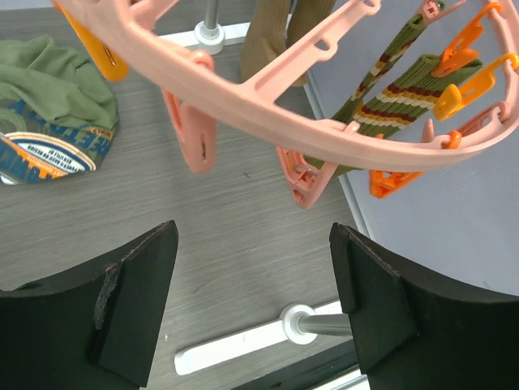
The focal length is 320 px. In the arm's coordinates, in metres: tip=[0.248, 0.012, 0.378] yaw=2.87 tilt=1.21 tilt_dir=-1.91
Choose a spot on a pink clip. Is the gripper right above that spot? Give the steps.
Pink clip: pixel (431, 18)
Where the gripper would land: (219, 283)
Gap right in the picture ≈ 0.183 m
Gap up in the picture ≈ 0.236 m
Picture right, in the arm's axes = (cos(yaw), sin(yaw)) = (cos(2.87), sin(2.87)) = (-0.963, 0.268)
Picture up, in the arm's axes = (-sin(yaw), cos(yaw)) = (-0.268, -0.963)
Move = gap right × picture right + gap up × picture up = 0.183 × (-0.963, 0.268) + 0.236 × (-0.268, -0.963) = (-0.239, -0.178) m
New position = tip + move = (0.248, 0.012) + (-0.239, -0.178) = (0.009, -0.166) m
Distance to move = √((-0.239)² + (-0.178)²) = 0.298 m
Lined up (within 0.02 m)? 0.298 ≥ 0.02, so no
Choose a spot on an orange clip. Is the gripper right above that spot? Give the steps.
Orange clip: pixel (458, 53)
Where the gripper would land: (219, 283)
Gap right in the picture ≈ 0.194 m
Gap up in the picture ≈ 0.186 m
Picture right, in the arm's axes = (cos(yaw), sin(yaw)) = (cos(2.87), sin(2.87)) = (-0.963, 0.268)
Picture up, in the arm's axes = (-sin(yaw), cos(yaw)) = (-0.268, -0.963)
Move = gap right × picture right + gap up × picture up = 0.194 × (-0.963, 0.268) + 0.186 × (-0.268, -0.963) = (-0.237, -0.127) m
New position = tip + move = (0.248, 0.012) + (-0.237, -0.127) = (0.011, -0.115) m
Distance to move = √((-0.237)² + (-0.127)²) = 0.269 m
Lined up (within 0.02 m)? 0.269 ≥ 0.02, so no
